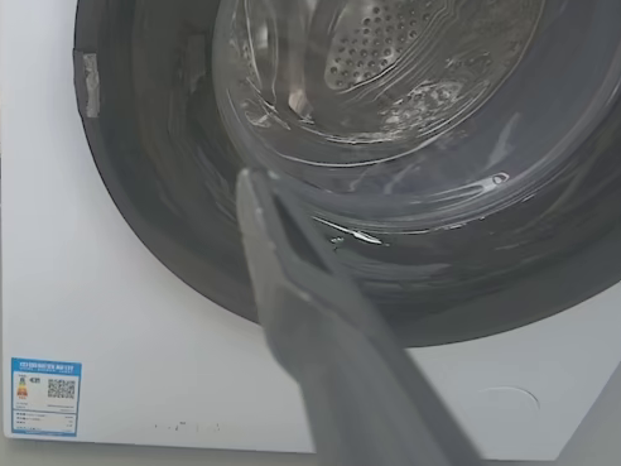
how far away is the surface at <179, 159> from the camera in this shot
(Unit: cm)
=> 45.9 centimeters
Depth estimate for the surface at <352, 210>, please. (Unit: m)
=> 0.557 meters
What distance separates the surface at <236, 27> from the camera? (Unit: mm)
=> 450 millimeters
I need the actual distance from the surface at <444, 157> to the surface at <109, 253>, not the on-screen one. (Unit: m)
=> 0.300 meters
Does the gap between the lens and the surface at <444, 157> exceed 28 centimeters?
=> yep
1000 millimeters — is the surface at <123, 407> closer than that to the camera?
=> yep
